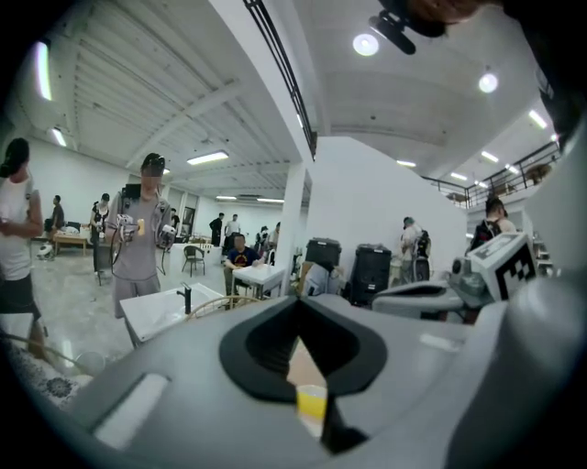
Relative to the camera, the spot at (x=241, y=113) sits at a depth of 5 ft.
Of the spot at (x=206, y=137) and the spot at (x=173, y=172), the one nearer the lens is the spot at (x=206, y=137).
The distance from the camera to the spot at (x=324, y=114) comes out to 13 ft.
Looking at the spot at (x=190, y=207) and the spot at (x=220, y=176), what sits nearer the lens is the spot at (x=220, y=176).
